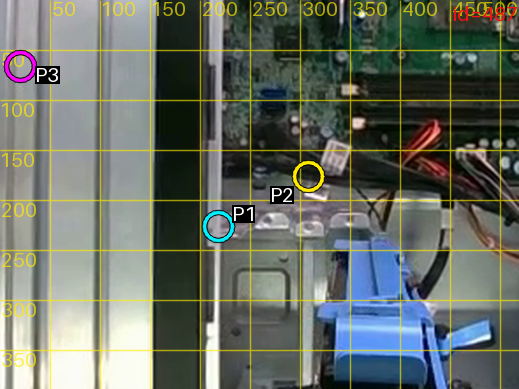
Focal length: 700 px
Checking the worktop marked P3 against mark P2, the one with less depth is mark P2.
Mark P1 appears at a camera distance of 30.1 cm.
